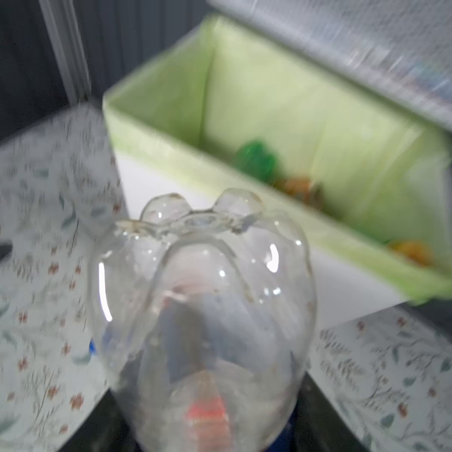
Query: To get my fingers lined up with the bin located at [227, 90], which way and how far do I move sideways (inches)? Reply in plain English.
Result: 0.8 in to the right to line up with the bin located at [227, 90].
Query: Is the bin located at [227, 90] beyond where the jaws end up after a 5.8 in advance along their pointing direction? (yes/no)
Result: Yes.
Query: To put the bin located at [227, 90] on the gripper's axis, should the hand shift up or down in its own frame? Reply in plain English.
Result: For pointing at the bin located at [227, 90], the required vertical shift in the end effector's frame is up.
